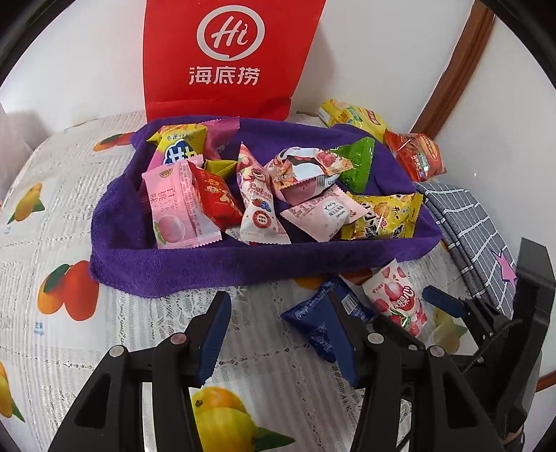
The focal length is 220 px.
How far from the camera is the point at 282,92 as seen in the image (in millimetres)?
287

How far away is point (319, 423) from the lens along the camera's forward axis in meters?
0.105

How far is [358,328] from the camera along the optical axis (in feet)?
0.265

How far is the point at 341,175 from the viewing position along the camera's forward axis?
263mm

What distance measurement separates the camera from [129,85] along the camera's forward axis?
26.9 cm

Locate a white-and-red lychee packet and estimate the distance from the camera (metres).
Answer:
(398, 296), 0.173 metres

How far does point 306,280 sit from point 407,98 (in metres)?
0.594

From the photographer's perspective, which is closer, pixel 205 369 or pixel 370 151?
pixel 205 369

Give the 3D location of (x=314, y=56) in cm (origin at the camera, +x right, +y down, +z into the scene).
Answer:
(7.2, -34.0, 33.3)

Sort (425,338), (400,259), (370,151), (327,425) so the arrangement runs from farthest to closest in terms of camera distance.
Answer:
(370,151)
(400,259)
(425,338)
(327,425)

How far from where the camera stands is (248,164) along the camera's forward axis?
0.194 meters

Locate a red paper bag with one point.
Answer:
[227,54]

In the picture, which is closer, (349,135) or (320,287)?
(320,287)

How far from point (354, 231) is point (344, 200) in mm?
38

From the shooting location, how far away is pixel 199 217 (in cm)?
16.0

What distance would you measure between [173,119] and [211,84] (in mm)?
71

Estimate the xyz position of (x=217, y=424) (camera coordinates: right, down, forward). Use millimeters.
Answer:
(-39, 125, 92)

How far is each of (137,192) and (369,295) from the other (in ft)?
0.710

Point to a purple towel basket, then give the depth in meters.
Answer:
(209,268), 0.136 meters

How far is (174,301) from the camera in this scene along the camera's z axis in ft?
0.460

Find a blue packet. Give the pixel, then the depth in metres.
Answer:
[316,321], 0.142 metres
